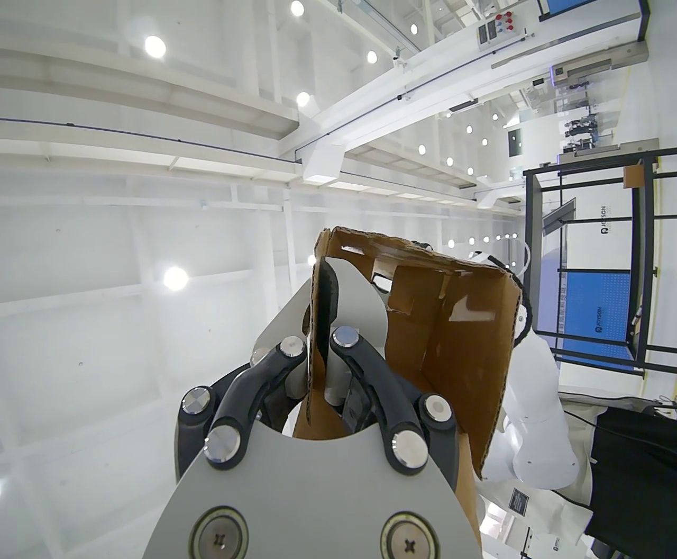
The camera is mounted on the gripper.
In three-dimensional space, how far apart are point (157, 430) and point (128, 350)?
Around 1.50 m.
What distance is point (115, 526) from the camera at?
Around 3.86 m.
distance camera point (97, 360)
Around 3.70 m.
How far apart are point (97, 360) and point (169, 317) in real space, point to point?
Around 1.12 m.
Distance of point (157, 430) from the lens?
Around 4.24 m.
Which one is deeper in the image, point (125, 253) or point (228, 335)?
Point (228, 335).
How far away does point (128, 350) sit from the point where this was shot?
Around 3.94 m.
